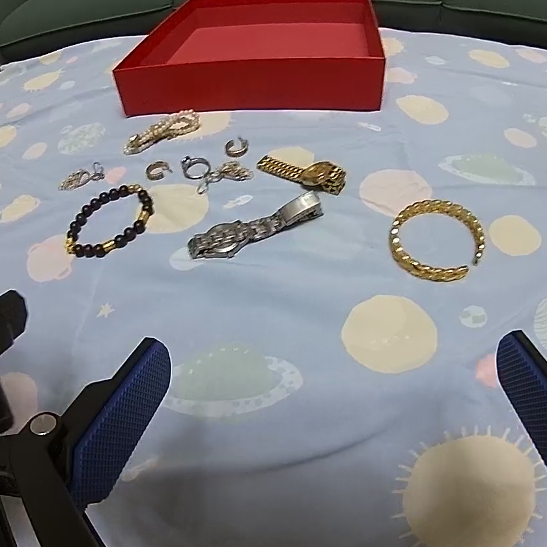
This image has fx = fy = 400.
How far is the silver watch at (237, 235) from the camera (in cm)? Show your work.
Actual size: about 8.3 cm
Endpoints: (189, 254), (321, 205)
Size in the image = sqrt((321 - 189)^2 + (254 - 205)^2) = 141 px
Depth = focal length * actual size / size in the image = 400 * 8.3 / 141 = 23.5 cm
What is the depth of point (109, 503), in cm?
12.3
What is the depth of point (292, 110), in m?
0.333
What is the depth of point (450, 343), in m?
0.186
